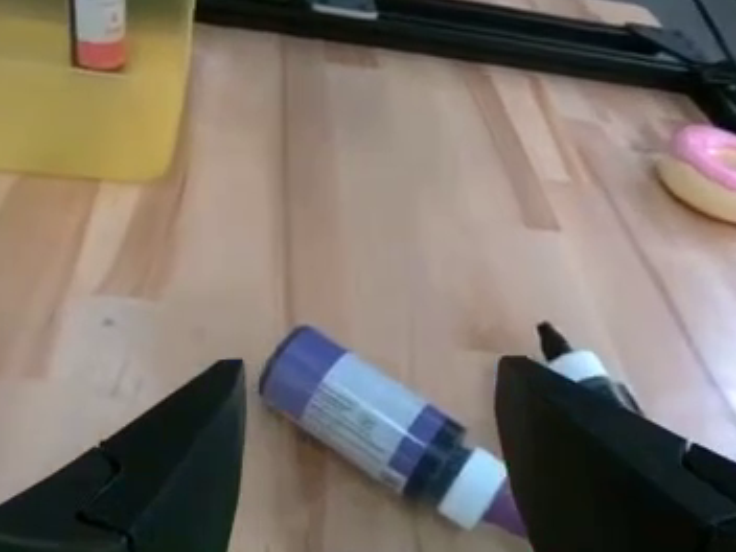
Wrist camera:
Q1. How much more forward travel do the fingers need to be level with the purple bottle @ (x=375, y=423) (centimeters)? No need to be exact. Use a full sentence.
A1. The gripper's remaining advance to be level with the purple bottle @ (x=375, y=423) is 12 centimeters.

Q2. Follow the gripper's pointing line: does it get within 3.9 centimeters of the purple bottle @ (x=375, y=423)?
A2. No.

